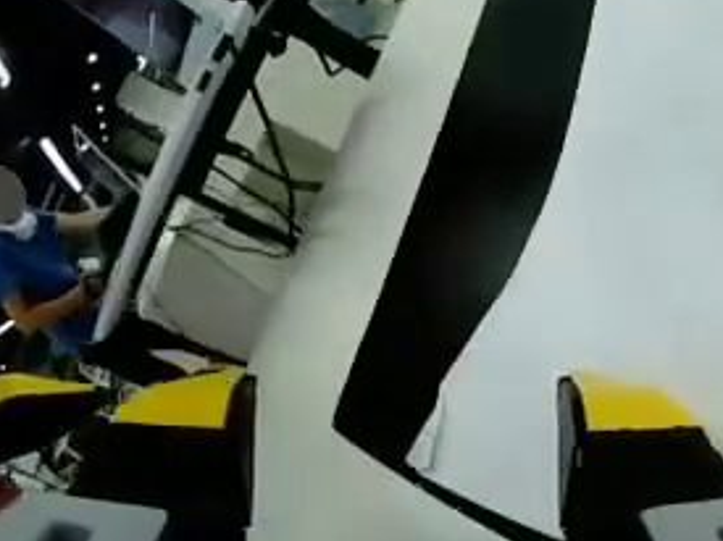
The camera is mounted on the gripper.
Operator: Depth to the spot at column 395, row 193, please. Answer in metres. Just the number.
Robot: 0.322
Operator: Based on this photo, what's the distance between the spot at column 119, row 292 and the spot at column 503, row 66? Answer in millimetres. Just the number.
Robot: 293
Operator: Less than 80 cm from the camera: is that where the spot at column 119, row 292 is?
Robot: Yes.
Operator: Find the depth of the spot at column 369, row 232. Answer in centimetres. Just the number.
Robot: 33.3
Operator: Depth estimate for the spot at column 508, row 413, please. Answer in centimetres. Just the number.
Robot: 16.3
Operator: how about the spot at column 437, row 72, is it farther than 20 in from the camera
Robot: No.
